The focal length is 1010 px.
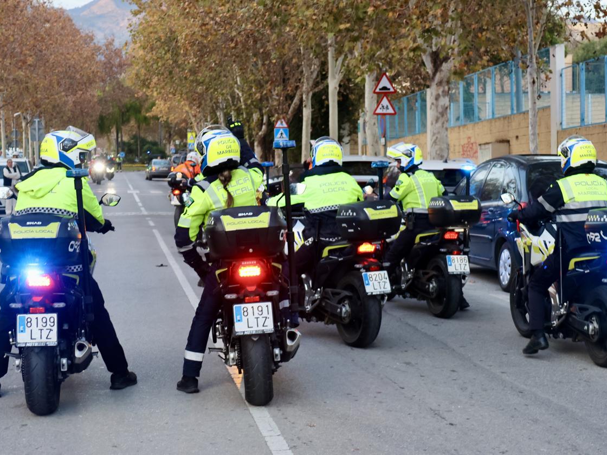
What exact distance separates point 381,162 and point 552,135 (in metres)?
17.8

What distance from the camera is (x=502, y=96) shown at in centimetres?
3127

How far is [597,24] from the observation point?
22.5m

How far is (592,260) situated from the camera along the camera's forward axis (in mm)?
7730

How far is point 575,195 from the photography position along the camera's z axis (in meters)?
7.84

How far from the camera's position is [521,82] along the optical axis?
2966cm

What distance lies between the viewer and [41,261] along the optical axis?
254 inches

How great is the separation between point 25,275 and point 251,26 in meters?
27.5

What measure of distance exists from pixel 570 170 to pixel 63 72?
68.0 m

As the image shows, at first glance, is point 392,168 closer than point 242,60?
Yes

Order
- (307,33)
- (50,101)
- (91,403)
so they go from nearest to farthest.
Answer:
1. (91,403)
2. (307,33)
3. (50,101)

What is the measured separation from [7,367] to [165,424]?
1612 millimetres

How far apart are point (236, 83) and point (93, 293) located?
1598 inches

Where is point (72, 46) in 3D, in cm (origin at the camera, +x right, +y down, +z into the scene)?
(-1728, -1355, 7538)

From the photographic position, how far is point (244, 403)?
6.73 metres

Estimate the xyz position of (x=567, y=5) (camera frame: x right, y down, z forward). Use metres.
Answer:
(5.34, -4.50, 20.41)

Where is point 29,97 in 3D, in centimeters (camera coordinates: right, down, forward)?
(-1759, -837, 6475)

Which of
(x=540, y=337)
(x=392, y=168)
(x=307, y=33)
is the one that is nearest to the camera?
(x=540, y=337)

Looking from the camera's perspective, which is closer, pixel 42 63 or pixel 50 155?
pixel 50 155

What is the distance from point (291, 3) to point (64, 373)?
18.4 metres

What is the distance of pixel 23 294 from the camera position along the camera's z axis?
6344mm

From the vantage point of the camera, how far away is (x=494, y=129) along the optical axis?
3144 centimetres
